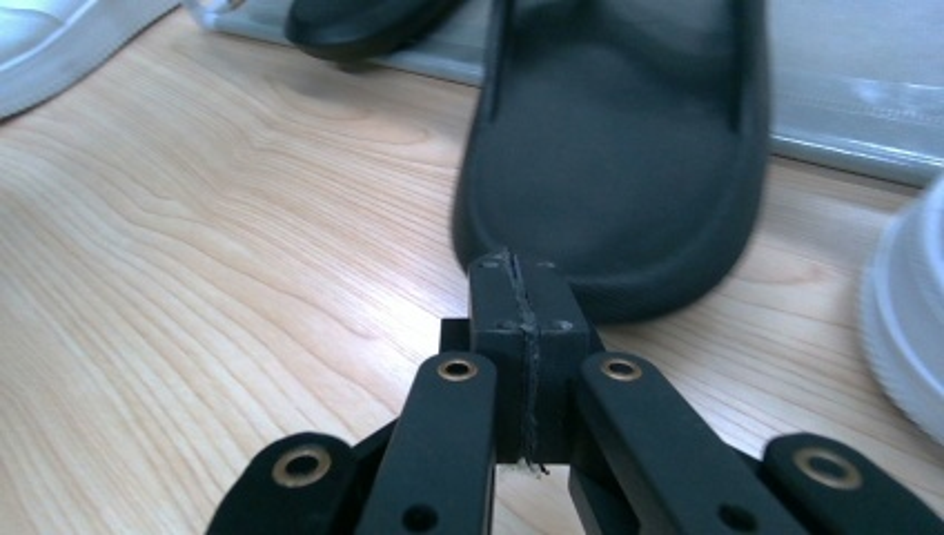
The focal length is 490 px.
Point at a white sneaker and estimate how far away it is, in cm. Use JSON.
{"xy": [61, 34], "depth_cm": 34.3}
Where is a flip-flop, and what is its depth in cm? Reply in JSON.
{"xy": [346, 30], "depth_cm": 24.1}
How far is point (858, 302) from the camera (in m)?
0.15
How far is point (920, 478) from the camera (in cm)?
11.9
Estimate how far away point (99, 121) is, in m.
0.32
